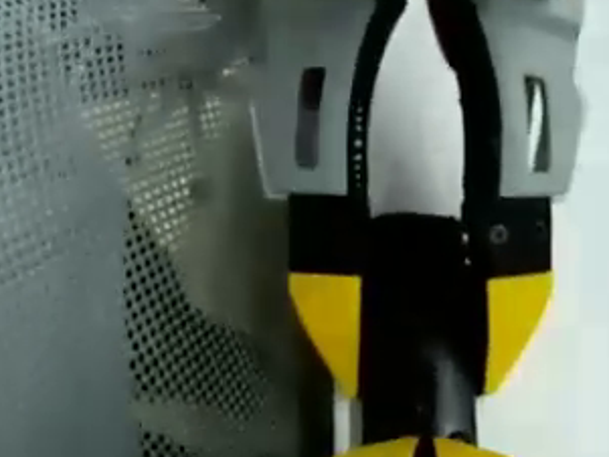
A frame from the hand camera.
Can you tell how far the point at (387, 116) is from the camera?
Approximately 202 mm
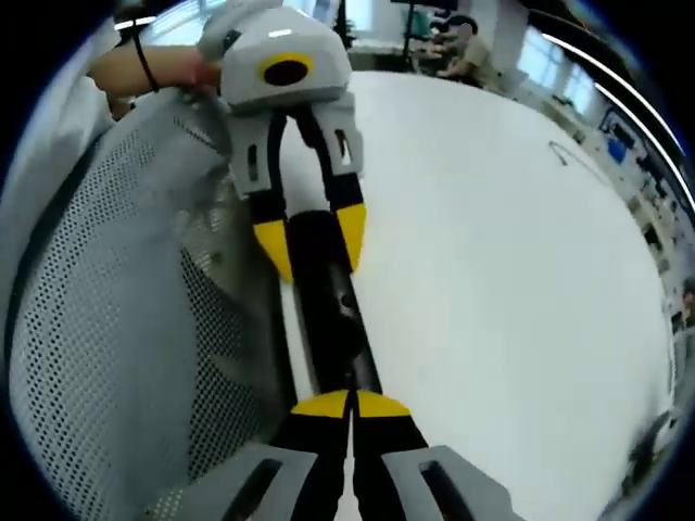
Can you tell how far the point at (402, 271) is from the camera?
Approximately 175 mm
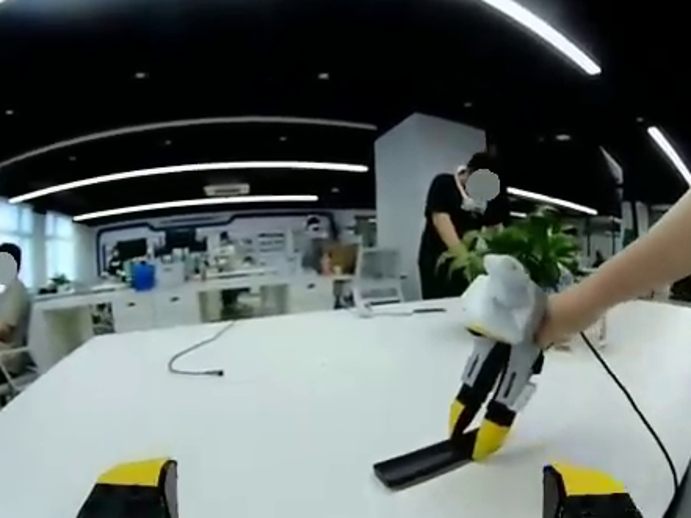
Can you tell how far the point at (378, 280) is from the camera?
Approximately 2859 mm
